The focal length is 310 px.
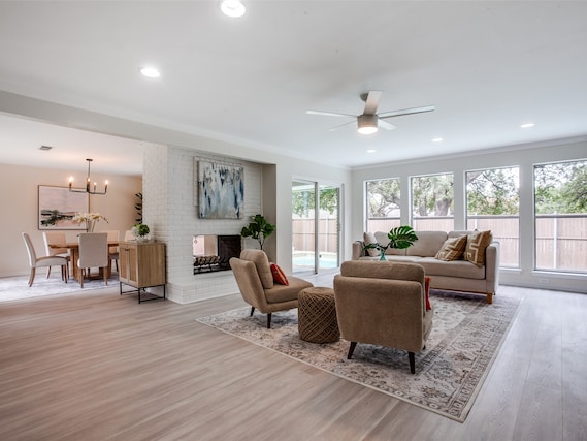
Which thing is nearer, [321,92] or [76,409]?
[76,409]

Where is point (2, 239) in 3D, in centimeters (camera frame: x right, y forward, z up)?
(-656, 697, -42)

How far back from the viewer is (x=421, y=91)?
3374 mm

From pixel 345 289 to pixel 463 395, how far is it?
104cm

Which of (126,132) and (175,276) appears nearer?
(126,132)

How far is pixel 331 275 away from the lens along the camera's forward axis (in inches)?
278

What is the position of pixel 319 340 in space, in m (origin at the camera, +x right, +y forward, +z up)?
(0.25, 3.05, -1.16)

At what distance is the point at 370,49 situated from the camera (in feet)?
8.36

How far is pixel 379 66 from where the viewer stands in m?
2.84

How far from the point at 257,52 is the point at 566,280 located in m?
6.09

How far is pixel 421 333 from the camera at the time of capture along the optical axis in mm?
2340

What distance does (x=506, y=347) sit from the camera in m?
2.97

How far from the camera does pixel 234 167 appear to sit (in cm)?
566

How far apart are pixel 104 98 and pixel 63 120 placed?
0.50 metres

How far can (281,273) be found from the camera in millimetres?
3647

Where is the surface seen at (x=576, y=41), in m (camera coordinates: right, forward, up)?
(2.20, 2.46, 1.39)

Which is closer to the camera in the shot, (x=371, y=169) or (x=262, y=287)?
(x=262, y=287)

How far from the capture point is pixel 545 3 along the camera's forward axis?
6.67ft

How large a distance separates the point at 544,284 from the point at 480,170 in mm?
2324

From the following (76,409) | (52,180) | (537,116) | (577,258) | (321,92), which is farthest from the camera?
(52,180)

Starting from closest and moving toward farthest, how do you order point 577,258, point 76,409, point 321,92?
point 76,409 < point 321,92 < point 577,258

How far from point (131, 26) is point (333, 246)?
20.0 feet

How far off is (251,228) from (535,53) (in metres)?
4.46
